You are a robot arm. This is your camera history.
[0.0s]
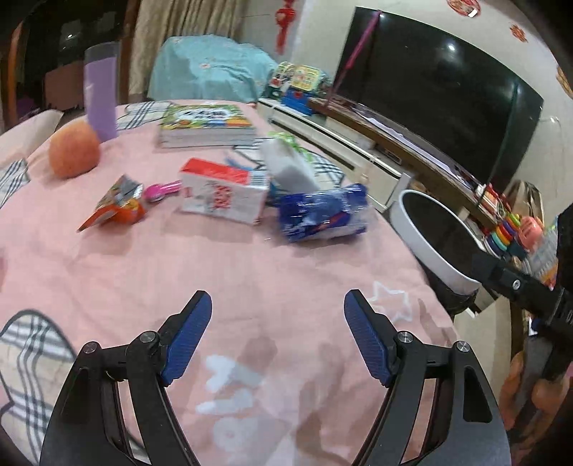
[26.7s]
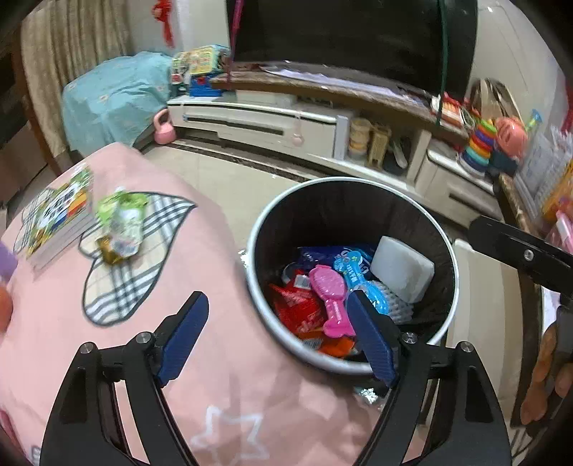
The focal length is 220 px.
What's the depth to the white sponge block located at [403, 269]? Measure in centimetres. 20.7 centimeters
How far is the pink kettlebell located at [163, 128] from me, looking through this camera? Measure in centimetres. 130.7 centimeters
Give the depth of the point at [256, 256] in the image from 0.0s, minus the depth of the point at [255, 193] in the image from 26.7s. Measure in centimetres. -80.9 centimeters
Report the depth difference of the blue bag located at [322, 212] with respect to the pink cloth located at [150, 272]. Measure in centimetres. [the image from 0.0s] 4.3 centimeters
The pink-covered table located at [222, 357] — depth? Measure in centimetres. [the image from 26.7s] 15.1 centimeters
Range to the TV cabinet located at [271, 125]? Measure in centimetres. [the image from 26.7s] 97.6 centimeters
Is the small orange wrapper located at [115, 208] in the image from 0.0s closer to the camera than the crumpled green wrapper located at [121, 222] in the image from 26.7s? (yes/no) Yes
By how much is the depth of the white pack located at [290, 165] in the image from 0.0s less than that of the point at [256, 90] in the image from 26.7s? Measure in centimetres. 68.1 centimeters
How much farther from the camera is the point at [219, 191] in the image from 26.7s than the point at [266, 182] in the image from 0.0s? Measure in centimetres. 82.2 centimeters
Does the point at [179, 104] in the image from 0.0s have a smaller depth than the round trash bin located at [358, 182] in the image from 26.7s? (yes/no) No
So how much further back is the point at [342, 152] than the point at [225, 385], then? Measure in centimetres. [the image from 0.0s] 102.1 centimeters
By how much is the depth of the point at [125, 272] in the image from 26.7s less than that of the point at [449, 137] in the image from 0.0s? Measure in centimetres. 60.5 centimeters
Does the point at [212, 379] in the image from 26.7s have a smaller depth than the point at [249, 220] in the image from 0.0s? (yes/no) Yes
